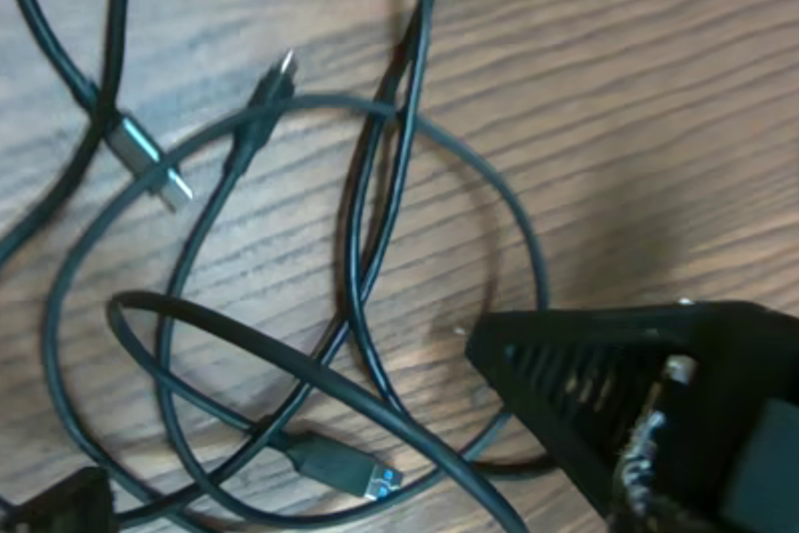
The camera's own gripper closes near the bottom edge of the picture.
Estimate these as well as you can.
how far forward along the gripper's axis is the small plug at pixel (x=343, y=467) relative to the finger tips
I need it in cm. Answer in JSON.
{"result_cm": 9.3}
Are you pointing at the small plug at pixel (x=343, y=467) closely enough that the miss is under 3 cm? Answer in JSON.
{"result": false}
